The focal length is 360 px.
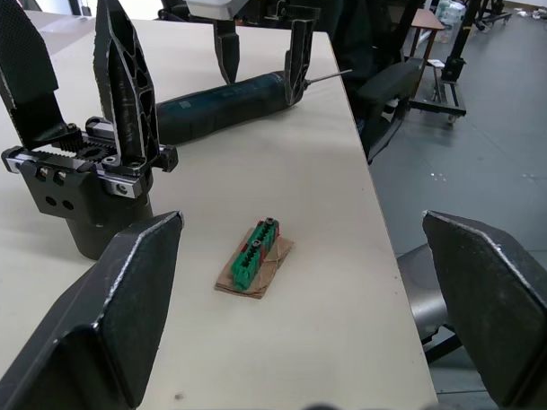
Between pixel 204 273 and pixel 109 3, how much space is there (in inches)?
5.35

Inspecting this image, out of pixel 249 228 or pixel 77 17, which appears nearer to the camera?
pixel 249 228

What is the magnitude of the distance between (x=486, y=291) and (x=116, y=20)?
16.0cm

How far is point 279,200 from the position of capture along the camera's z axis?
0.825 ft

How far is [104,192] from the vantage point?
17.7cm

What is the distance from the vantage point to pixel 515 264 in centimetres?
6.6

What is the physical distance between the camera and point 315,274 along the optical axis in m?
0.200

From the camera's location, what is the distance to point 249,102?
33.6 cm

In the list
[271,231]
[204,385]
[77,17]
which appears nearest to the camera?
[204,385]

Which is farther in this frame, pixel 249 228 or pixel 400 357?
pixel 249 228

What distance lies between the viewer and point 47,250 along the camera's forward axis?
0.681ft

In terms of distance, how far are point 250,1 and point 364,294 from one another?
0.239m

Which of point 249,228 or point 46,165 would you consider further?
point 249,228

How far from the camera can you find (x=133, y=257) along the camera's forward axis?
70mm

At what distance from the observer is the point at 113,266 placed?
0.222 feet

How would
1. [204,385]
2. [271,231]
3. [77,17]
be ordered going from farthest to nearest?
[77,17]
[271,231]
[204,385]

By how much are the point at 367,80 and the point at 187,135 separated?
0.679 meters

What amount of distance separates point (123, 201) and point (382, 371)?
15.1cm

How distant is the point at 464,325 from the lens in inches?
3.09

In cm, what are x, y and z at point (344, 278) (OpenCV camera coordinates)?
(4.0, 4.1, 19.8)

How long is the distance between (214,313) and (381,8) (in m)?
0.924

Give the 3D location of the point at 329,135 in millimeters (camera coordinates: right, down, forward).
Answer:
(52, -65, 329)

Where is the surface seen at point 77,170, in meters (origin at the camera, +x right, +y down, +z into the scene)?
(-0.092, -0.017, 0.166)
